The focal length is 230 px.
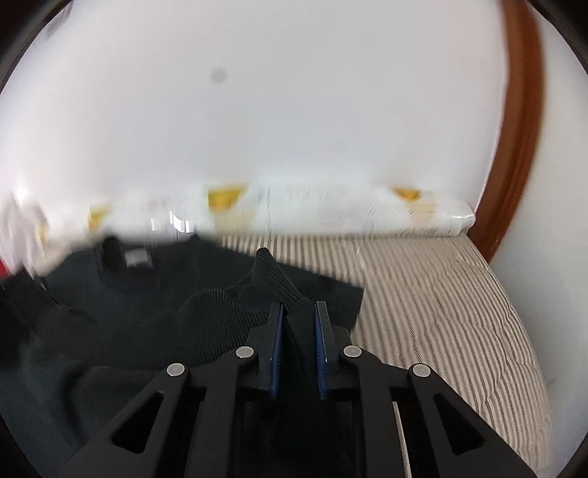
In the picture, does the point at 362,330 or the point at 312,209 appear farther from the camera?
the point at 312,209

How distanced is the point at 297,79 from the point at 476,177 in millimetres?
313

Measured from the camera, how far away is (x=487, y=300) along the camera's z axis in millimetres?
186

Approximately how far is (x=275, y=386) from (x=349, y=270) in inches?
6.81

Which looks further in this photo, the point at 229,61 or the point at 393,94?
the point at 393,94

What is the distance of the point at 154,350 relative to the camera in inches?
5.88

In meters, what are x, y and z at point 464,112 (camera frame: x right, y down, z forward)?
(0.235, -0.196, 0.218)

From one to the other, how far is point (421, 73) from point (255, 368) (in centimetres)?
33.6

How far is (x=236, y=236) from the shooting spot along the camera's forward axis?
263mm

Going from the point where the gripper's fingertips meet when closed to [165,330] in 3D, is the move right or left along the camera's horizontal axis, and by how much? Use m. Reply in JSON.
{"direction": "left", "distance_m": 0.118}

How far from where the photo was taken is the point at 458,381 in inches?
5.13

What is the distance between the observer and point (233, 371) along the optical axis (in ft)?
0.222

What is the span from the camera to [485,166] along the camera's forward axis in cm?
26.8

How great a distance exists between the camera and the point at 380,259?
239 mm

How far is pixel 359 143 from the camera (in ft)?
0.859

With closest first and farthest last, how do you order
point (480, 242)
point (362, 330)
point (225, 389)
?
point (225, 389), point (362, 330), point (480, 242)

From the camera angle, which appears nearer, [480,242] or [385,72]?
[385,72]

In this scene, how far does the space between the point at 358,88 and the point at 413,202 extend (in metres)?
0.157

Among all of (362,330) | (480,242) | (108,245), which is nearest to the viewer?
(362,330)

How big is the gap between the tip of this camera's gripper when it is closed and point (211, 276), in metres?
0.118

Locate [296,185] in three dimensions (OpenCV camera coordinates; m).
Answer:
(-0.005, -0.081, 0.279)

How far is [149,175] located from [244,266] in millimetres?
216

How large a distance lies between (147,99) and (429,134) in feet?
1.248

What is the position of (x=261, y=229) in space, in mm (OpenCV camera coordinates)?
(-44, -24, 260)

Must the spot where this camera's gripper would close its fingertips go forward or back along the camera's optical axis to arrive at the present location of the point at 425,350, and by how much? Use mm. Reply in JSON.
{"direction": "forward", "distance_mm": 27}

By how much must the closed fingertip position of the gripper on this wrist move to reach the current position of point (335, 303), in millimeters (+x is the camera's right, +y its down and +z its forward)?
(28, 6, 53)

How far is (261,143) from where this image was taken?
25.9cm
